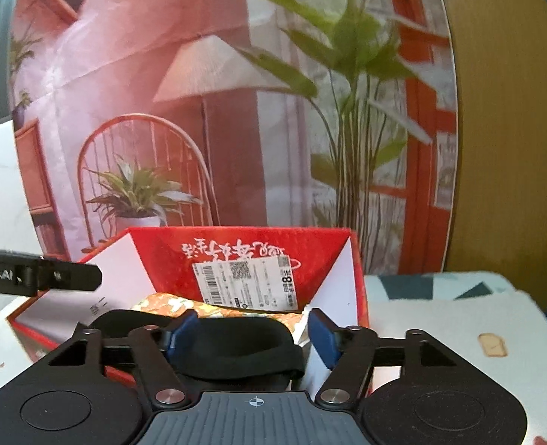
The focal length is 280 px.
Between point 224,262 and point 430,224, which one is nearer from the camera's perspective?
point 224,262

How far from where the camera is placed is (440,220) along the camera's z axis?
1.683 feet

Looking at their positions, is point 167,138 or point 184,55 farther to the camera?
point 167,138

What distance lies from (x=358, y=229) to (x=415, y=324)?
26.4cm

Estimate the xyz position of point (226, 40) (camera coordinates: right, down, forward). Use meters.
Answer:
(-0.084, -0.361, 0.466)

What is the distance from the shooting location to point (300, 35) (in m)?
0.445

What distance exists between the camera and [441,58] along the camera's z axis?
15.80 inches

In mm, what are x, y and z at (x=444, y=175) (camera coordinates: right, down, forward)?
(341, -100, 483)

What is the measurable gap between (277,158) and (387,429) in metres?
0.531

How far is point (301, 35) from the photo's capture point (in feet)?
1.459

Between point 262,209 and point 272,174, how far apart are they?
0.261 feet

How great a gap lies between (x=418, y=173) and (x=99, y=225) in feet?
2.630

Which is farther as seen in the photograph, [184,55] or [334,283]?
[184,55]

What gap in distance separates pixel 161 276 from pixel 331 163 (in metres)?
0.365

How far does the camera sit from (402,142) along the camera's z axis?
0.483m

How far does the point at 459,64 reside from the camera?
15.49 inches

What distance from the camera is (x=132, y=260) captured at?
0.364 m

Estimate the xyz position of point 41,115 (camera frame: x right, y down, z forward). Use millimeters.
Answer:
(-683, -345, 585)

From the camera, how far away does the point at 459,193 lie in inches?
19.08

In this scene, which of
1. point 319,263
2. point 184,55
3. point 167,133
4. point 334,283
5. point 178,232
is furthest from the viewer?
point 167,133

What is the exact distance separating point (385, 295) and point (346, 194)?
0.221 meters

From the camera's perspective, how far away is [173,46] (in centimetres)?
48.3

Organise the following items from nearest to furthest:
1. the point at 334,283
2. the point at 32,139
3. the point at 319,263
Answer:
the point at 334,283
the point at 319,263
the point at 32,139
